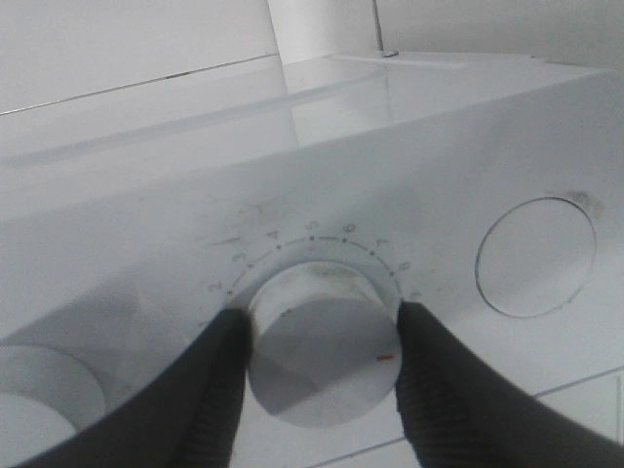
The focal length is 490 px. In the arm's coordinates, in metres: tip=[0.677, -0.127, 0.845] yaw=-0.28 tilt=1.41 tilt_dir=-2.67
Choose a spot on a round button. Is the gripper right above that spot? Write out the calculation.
Round button: at (538, 251)
Spot straight below the gripper: (312, 343)
Error right in the picture ≈ -0.010 m (measured parallel to the ground, though from here the point appears right of the landing spot)
Error up in the picture ≈ 0.003 m
Picture right, in the arm's axes = (cos(yaw), sin(yaw)) = (cos(-0.28), sin(-0.28)) = (0.961, -0.276)
Picture up, in the arm's axes = (-sin(yaw), cos(yaw)) = (0.276, 0.961)
Move = error right × picture right + error up × picture up = -0.010 × (0.961, -0.276) + 0.003 × (0.276, 0.961) = (-0.009, 0.006) m
Goal = tip + move = (0.677, -0.127) + (-0.009, 0.006) = (0.668, -0.121) m
Distance to move = √((-0.009)² + 0.006²) = 0.011 m
Lined up (within 0.02 m)? 0.011 < 0.02, so yes
